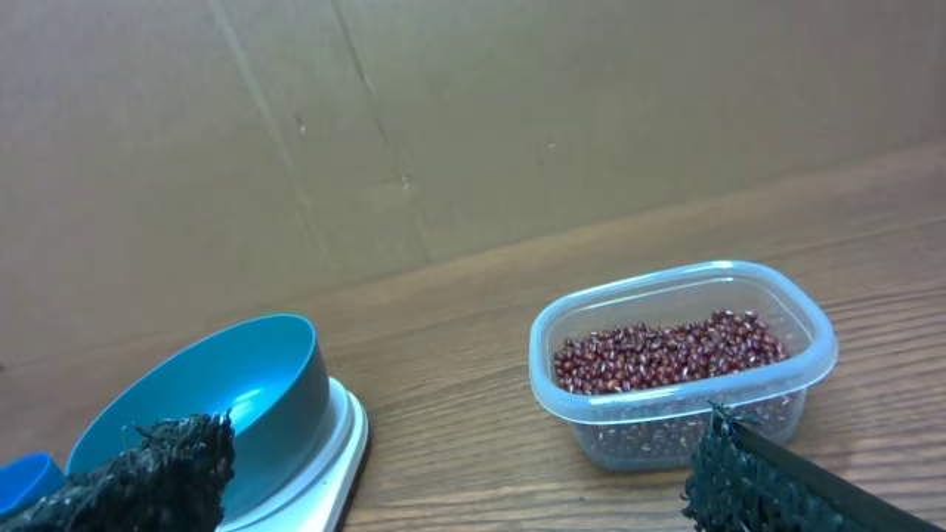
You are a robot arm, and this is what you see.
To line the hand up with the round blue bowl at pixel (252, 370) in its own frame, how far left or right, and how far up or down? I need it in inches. 7.3 in to the left / 7.0 in down
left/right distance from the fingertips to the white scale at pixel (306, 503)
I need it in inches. 4.3 in to the left
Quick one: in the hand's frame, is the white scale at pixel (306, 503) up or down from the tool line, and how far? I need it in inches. 8.0 in down
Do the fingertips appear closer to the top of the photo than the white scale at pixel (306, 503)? yes
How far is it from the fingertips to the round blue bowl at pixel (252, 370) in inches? 14.4 in
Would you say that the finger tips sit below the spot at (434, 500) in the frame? no
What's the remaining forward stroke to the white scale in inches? 5.8 in
